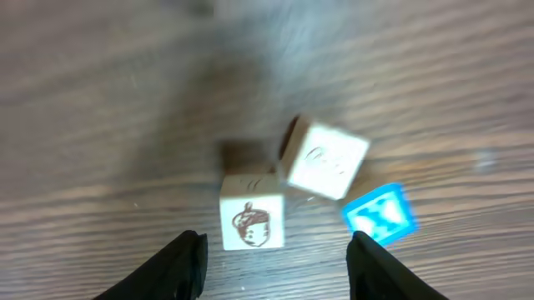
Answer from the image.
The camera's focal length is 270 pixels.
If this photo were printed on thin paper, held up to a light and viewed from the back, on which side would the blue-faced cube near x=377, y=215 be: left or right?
left
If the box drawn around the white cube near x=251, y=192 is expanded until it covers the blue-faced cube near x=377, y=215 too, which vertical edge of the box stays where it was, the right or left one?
left
